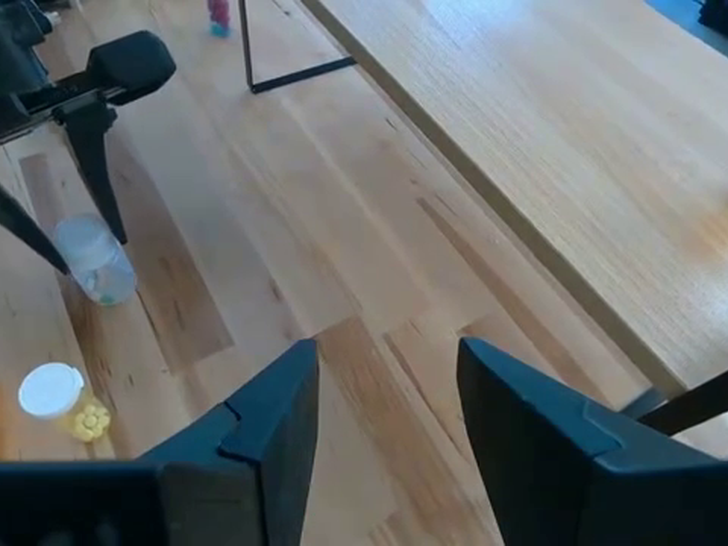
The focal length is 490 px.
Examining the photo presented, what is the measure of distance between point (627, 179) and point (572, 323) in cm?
15.1

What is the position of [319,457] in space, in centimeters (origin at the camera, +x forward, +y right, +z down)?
(28.4, -2.6, 10.7)

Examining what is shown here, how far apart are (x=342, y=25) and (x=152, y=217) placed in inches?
7.77

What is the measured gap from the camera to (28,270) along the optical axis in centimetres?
32.8

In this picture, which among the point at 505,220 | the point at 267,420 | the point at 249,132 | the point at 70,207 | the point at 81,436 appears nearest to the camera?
the point at 267,420

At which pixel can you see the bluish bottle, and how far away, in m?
[97,261], 0.281 m

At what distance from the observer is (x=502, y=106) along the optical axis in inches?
9.70

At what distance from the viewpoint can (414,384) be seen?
315mm

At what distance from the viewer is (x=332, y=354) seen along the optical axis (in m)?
0.32

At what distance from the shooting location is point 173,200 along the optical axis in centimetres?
37.4

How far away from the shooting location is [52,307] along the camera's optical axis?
0.32m

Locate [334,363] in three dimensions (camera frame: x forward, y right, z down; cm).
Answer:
(31.7, -1.9, 5.8)

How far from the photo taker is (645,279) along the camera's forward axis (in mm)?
197

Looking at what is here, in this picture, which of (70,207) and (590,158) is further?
(70,207)

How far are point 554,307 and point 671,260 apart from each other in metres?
0.16

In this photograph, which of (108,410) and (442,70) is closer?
(442,70)

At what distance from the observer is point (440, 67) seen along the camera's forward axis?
0.851 ft

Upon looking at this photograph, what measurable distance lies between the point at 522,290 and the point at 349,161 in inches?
6.91
